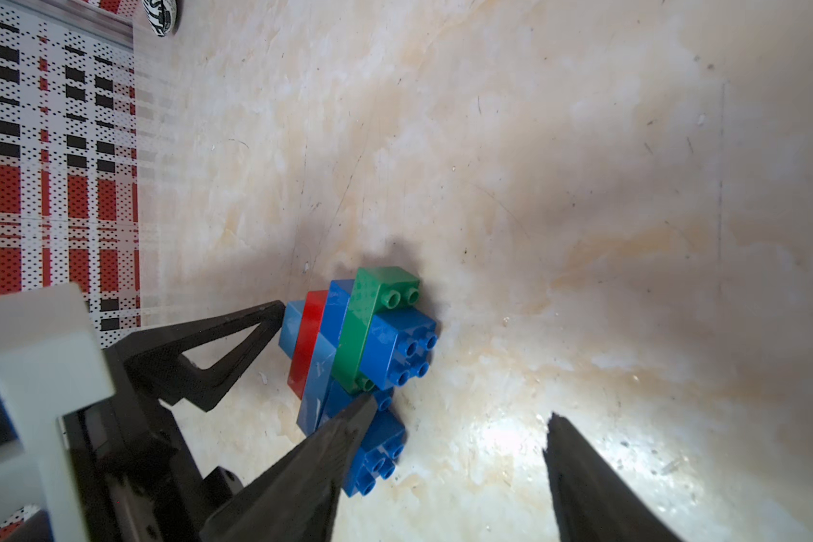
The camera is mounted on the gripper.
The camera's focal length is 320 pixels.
From the lens, the small blue brick near [402, 340] is about 16.4 cm away.
Compared with the jaws, the small blue brick near [402, 340] is off to the left.
